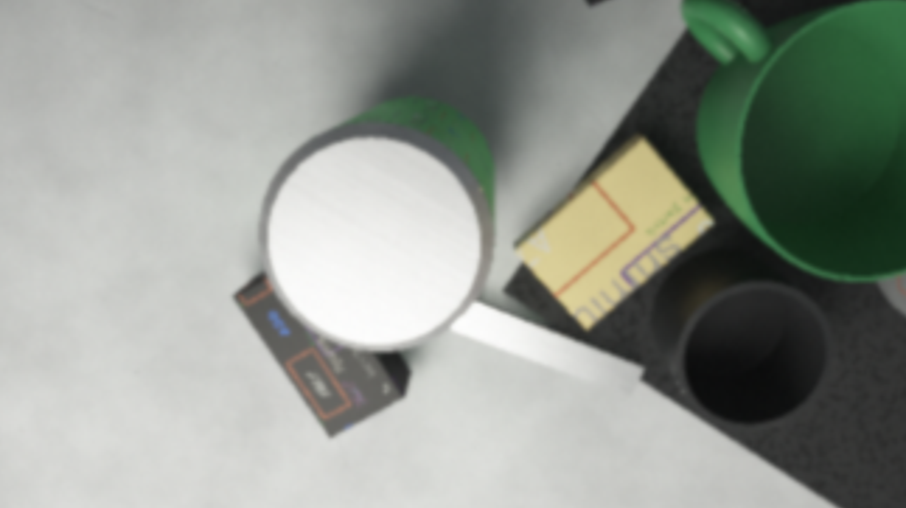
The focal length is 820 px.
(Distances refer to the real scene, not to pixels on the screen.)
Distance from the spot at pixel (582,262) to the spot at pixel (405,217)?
12.6 centimetres
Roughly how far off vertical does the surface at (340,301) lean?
90 deg
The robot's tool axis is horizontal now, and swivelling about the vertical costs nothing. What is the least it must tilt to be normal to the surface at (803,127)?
90 deg
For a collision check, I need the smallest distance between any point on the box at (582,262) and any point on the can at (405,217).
1.6 centimetres
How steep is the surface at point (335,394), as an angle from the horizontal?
0 deg
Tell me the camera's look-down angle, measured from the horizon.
76 deg
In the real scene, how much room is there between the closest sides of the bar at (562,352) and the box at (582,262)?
1.0 centimetres
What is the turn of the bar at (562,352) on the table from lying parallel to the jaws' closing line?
23 deg
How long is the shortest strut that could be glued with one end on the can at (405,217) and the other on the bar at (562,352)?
1.3 centimetres
